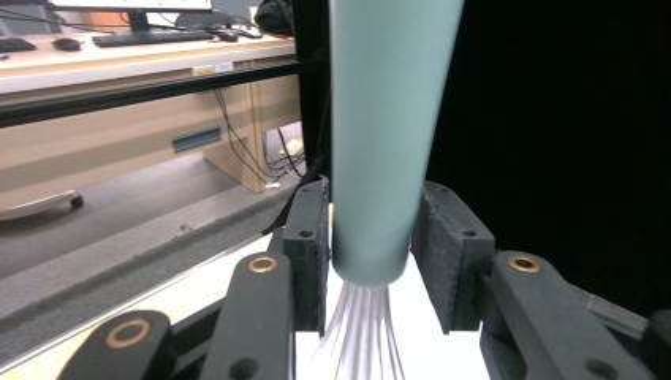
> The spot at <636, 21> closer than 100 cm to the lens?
Yes.
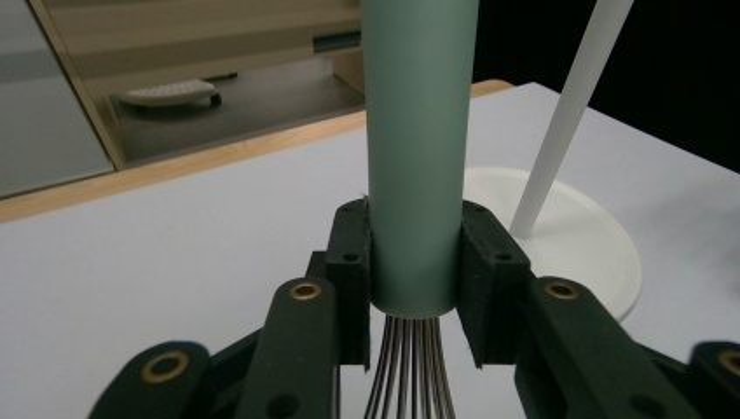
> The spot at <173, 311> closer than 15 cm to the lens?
No.
